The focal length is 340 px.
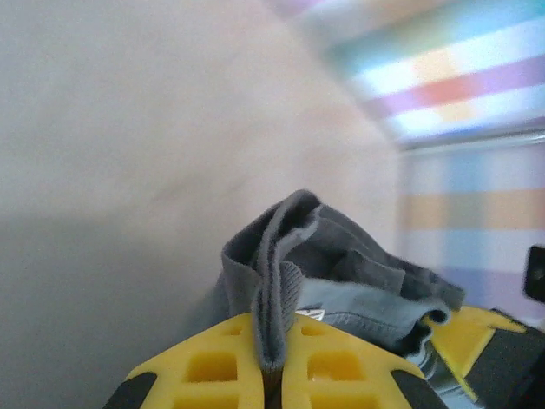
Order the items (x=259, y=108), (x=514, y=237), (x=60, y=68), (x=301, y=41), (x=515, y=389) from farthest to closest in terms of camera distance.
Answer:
(x=514, y=237)
(x=301, y=41)
(x=259, y=108)
(x=60, y=68)
(x=515, y=389)

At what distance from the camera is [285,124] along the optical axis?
1.458 ft

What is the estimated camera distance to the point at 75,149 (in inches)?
9.45

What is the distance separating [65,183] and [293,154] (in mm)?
285

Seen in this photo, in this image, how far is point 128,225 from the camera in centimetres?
27.0

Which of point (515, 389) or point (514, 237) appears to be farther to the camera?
point (514, 237)

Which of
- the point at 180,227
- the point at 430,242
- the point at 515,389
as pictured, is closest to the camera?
the point at 515,389

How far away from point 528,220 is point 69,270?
2.678ft

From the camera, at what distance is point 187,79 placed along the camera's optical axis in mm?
321

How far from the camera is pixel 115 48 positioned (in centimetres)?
26.7

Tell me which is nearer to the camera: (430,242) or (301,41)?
(301,41)

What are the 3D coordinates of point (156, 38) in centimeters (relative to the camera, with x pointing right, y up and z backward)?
(-10.2, 14.5, -29.6)

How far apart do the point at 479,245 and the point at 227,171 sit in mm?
640

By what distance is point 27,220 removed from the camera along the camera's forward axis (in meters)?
0.22

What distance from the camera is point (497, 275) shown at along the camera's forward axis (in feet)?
2.32

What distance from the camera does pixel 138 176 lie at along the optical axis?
10.95 inches

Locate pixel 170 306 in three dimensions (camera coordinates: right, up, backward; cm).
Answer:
(-8.9, -8.9, -29.6)

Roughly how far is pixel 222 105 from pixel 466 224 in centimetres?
65.7

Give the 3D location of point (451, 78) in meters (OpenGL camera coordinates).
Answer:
(0.319, 0.224, -0.604)

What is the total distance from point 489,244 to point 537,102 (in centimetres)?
29.5

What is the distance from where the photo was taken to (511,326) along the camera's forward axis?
0.710ft

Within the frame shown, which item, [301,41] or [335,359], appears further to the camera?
[301,41]

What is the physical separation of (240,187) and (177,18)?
0.570 feet
